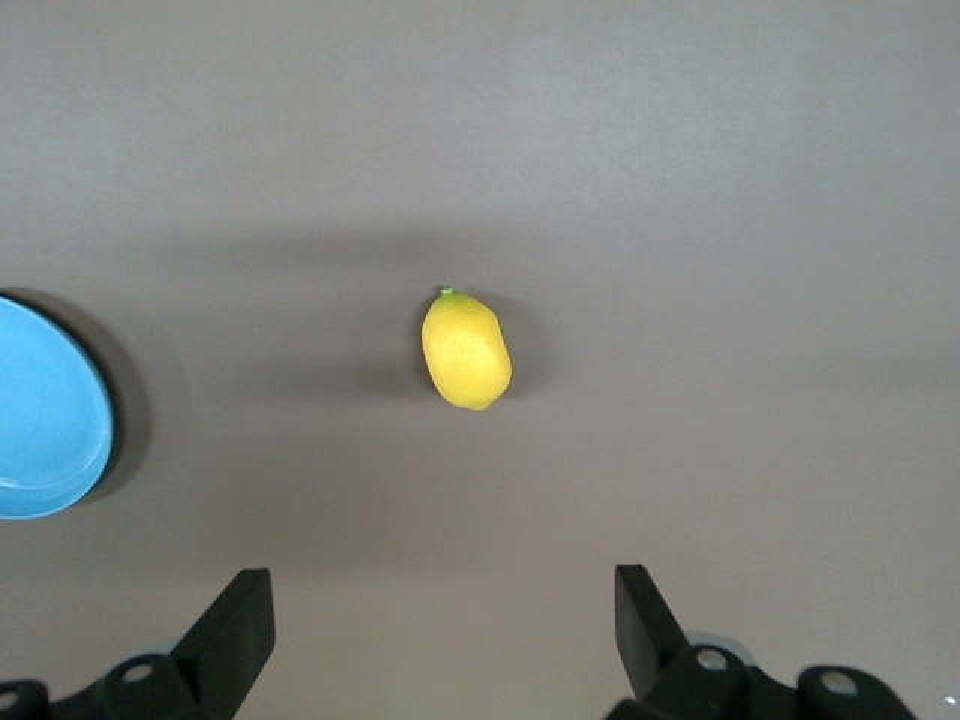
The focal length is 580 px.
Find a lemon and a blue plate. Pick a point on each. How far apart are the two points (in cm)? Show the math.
Lemon: pixel (465, 348), depth ≈ 40.6 cm
Blue plate: pixel (54, 401), depth ≈ 47.5 cm
Difference across the image ≈ 34.4 cm
Depth difference = 47.5 − 40.6 = 6.9 cm
Total distance = √(difference across the image² + depth difference²) = √(34.4² + 6.9²) = 35.1 cm
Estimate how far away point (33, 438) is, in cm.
48.5
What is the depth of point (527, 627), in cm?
54.0
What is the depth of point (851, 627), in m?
0.531
